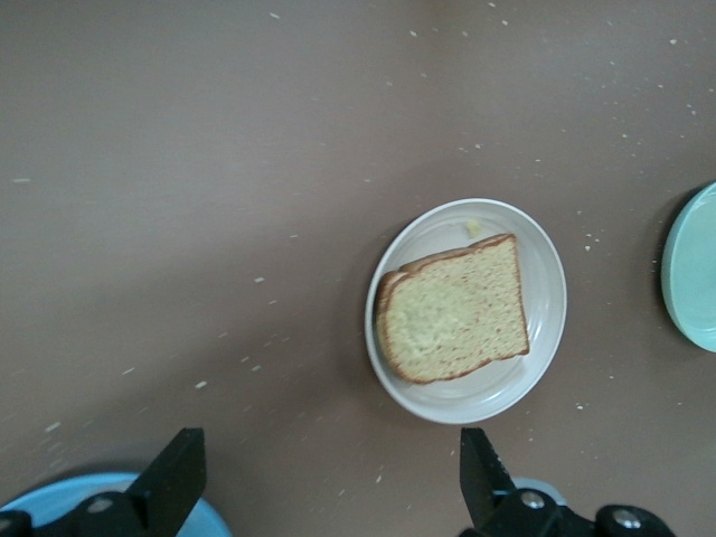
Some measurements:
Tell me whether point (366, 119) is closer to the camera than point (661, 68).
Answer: yes
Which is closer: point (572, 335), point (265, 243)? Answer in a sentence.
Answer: That's point (265, 243).
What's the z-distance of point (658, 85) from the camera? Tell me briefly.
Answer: About 444 millimetres.
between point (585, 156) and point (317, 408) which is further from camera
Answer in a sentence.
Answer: Point (585, 156) is further.
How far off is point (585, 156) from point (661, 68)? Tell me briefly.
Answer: roughly 130 millimetres
